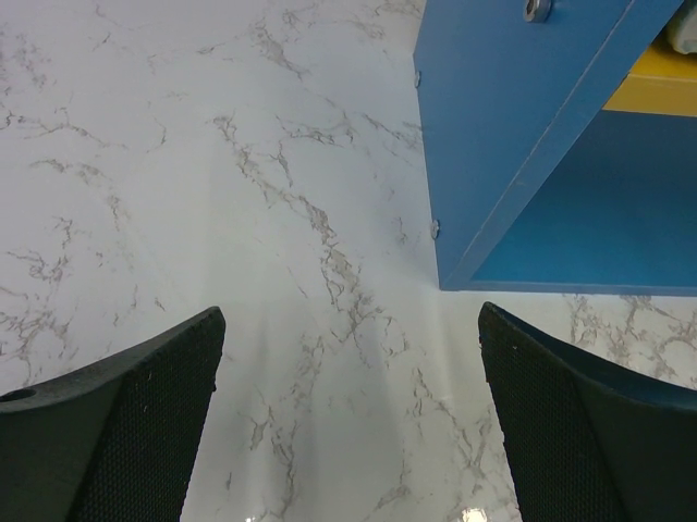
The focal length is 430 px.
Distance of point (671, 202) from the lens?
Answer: I'd say 0.269 m.
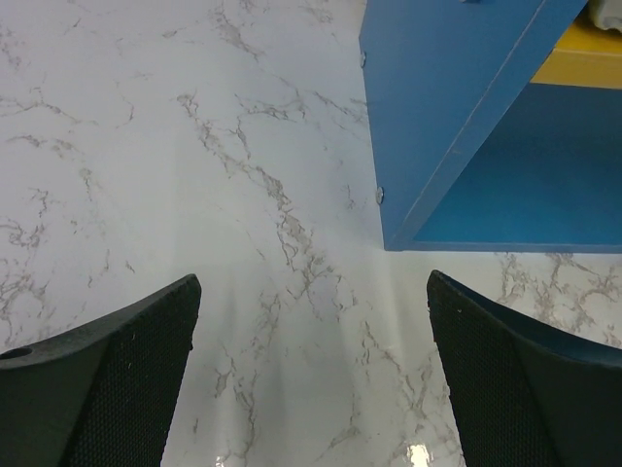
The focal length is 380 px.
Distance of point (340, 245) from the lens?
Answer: I'd say 0.233 m.
